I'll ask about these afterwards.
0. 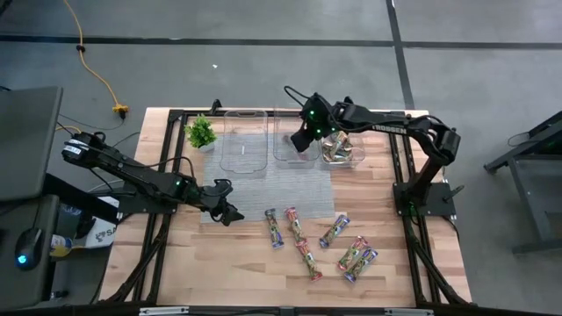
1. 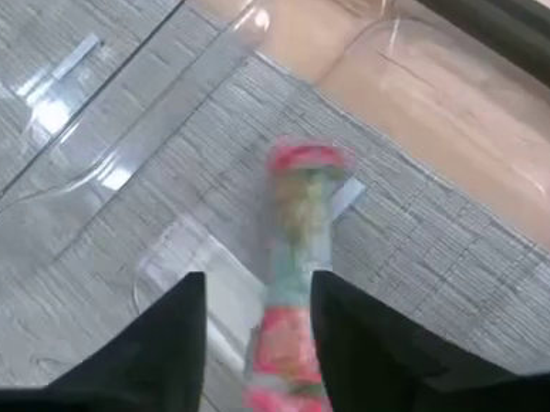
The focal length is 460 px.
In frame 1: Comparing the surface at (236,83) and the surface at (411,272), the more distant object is the surface at (236,83).
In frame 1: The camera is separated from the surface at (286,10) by 28.8 cm.
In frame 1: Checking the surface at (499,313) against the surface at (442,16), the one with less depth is the surface at (499,313).
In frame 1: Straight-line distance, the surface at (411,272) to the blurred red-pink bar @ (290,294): 6.2 cm.
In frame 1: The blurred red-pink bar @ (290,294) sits 24.0 cm from the camera.
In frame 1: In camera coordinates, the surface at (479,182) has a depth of 24.9 cm.
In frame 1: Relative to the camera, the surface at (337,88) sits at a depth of 27.1 cm.
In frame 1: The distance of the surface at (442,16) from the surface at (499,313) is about 16.1 cm.
